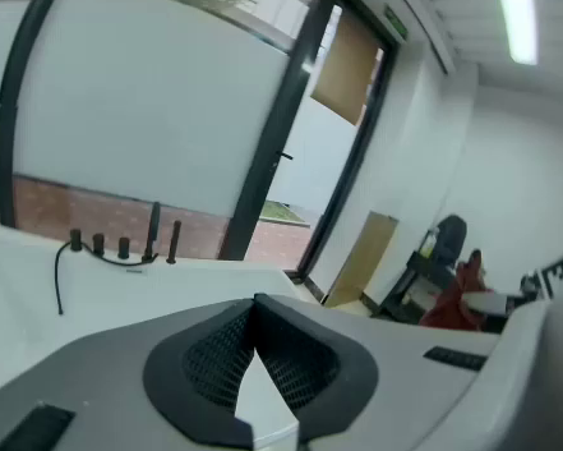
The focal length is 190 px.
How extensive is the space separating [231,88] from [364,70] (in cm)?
116.8

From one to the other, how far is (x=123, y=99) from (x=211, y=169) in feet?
2.180

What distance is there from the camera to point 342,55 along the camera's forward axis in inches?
45.08

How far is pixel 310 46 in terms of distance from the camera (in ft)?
3.267

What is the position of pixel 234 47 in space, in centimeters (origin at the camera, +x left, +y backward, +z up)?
(24.0, -83.6, 103.6)

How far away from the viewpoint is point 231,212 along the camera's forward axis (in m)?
1.345

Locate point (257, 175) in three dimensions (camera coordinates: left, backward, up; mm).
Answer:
(159, -1263, 336)

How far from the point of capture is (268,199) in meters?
1.436

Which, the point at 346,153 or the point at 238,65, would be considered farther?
the point at 346,153

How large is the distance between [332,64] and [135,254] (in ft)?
5.647

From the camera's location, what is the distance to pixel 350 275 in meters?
1.828

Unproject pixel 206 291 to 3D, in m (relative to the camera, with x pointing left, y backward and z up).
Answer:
(0.315, -0.775, -0.293)

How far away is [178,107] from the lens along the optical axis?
858 millimetres

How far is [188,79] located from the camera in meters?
0.810

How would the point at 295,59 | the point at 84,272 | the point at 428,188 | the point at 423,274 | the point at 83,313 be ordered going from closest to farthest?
the point at 83,313
the point at 84,272
the point at 295,59
the point at 423,274
the point at 428,188

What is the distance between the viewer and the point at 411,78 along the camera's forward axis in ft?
4.140

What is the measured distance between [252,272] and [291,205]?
76.0 cm

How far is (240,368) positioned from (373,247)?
1.970 metres

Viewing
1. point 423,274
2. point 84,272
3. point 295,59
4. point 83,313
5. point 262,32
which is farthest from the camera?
point 423,274

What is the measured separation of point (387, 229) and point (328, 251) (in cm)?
62.3

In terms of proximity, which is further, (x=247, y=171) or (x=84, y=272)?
(x=247, y=171)

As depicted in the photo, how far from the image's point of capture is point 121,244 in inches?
23.89

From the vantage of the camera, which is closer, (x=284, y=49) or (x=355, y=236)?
(x=284, y=49)
